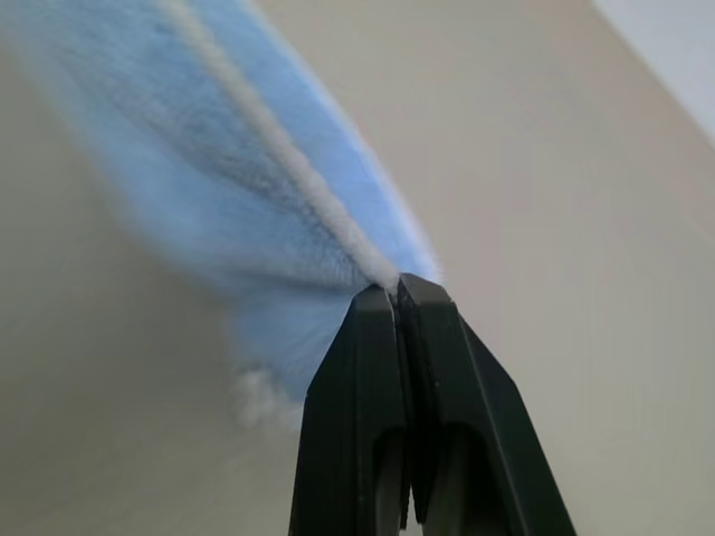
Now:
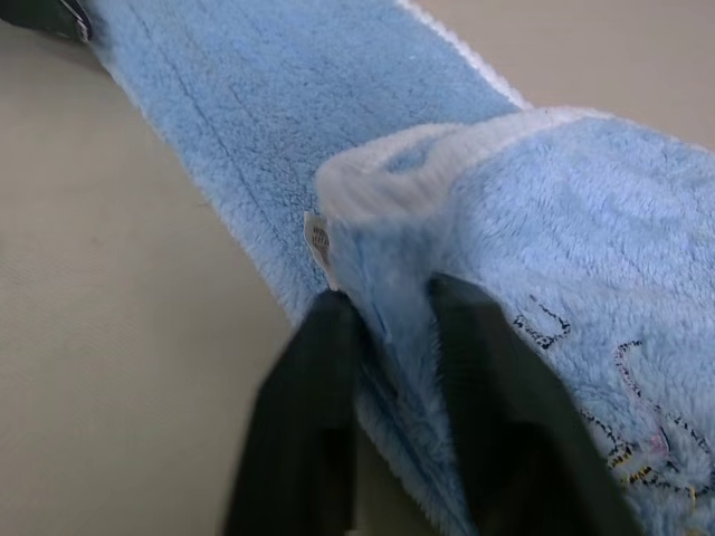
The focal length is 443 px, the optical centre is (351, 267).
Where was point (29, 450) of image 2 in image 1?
out of view
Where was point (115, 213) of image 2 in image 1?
out of view
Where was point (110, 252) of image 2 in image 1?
out of view
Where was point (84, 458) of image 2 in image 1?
out of view
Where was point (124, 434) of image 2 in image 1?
out of view
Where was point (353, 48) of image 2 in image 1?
out of view
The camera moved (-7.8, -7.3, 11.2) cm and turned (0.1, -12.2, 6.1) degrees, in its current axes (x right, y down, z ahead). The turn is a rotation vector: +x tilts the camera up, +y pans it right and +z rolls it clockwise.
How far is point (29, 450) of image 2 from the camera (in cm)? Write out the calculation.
In image 1: out of view, so can't triangulate
Estimated depth ≈ 8.7 cm
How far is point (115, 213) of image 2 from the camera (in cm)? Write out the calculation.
In image 1: out of view, so can't triangulate
Estimated depth ≈ 11.6 cm
